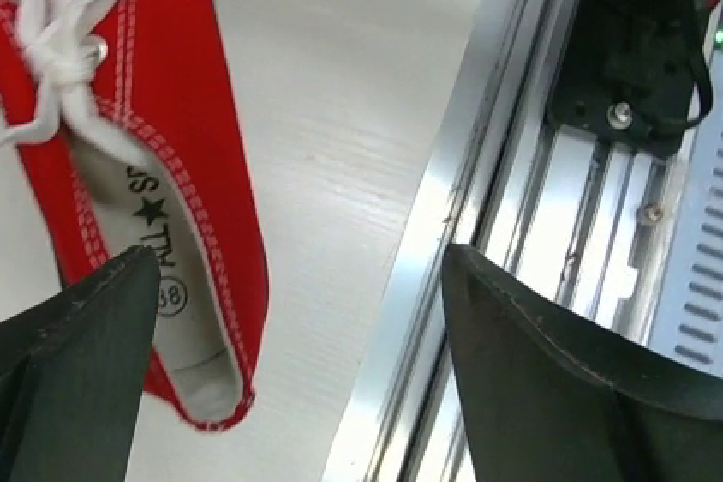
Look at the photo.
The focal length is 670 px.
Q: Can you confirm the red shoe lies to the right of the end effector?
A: nope
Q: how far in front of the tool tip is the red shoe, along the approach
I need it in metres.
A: 0.070
